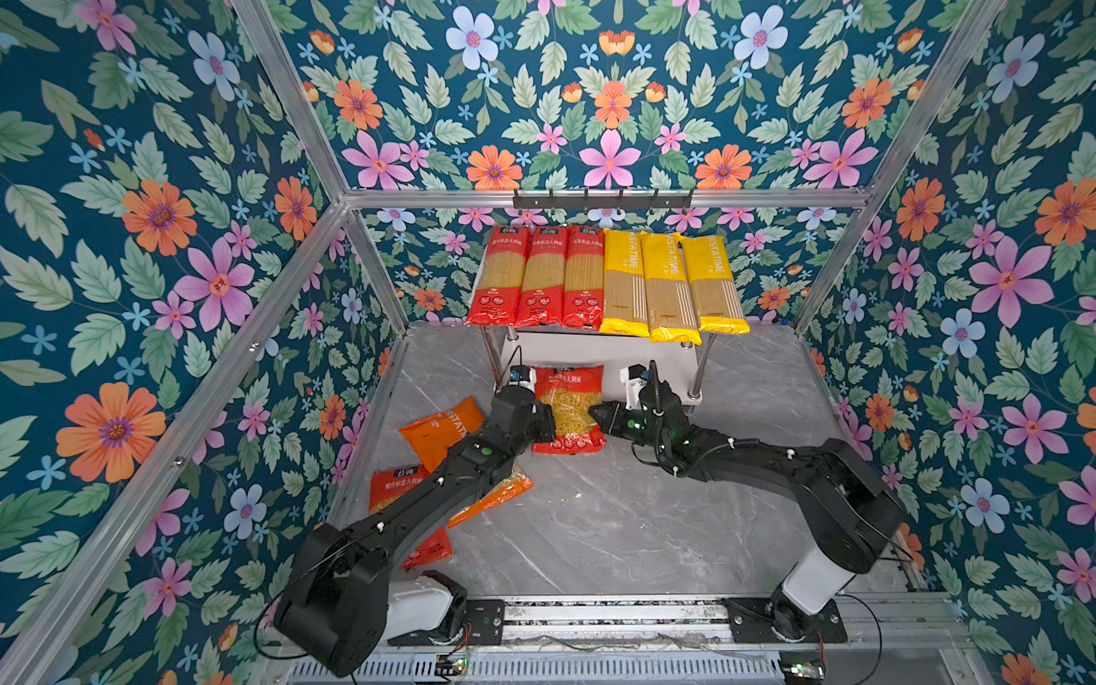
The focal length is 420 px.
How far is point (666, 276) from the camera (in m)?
0.798
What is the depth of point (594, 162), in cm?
90.1
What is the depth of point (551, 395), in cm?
86.6
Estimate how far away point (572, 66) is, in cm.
75.5
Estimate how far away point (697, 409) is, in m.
1.050
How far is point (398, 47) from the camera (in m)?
0.737
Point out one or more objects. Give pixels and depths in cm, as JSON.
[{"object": "aluminium base rail", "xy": [565, 619], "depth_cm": 77.2}, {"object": "black hook rail", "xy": [552, 202], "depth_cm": 93.5}]
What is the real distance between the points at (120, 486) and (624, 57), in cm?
98.0
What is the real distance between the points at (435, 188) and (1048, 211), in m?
1.073
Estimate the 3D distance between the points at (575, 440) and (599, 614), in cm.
32.2
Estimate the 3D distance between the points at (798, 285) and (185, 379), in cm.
132.9
